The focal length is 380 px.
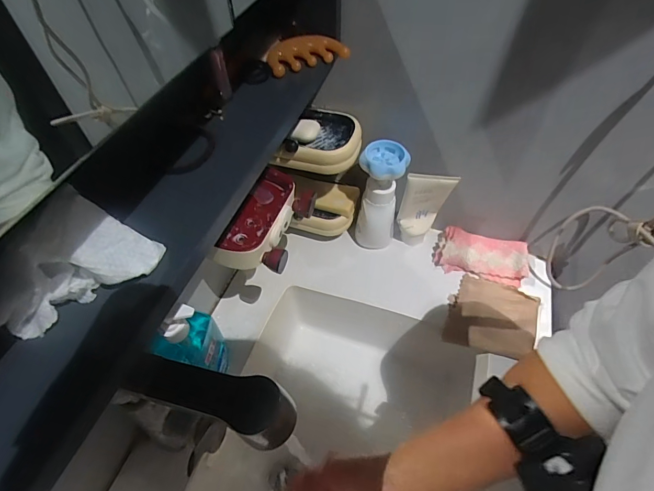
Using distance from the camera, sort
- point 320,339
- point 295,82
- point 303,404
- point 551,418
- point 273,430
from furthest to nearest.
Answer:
1. point 320,339
2. point 303,404
3. point 295,82
4. point 551,418
5. point 273,430

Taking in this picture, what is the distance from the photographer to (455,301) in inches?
24.08

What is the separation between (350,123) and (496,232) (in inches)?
12.51

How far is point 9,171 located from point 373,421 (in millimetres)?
595

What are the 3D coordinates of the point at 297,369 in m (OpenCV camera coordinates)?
(-0.049, 0.209, 0.643)

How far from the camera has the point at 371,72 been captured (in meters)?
0.53

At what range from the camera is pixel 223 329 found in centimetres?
58.3

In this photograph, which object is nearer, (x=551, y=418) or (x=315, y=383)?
(x=551, y=418)

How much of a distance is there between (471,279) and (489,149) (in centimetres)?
21.5

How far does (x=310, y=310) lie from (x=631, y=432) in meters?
0.46

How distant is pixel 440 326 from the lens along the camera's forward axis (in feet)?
1.96

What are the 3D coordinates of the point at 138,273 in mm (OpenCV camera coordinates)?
(-130, 19, 262)

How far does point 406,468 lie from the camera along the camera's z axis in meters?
0.35

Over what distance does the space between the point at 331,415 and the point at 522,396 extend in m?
0.34

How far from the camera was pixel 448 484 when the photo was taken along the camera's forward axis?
13.06 inches

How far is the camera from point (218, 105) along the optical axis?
39.7 centimetres

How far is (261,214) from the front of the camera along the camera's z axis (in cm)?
50.5

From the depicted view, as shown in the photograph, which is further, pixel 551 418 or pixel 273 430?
pixel 551 418

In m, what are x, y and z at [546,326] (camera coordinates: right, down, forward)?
(0.354, 0.131, 0.617)

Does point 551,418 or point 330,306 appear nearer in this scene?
point 551,418

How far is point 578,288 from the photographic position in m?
0.61

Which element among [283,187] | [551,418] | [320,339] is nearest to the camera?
[551,418]

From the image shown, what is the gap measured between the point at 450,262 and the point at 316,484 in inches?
16.12
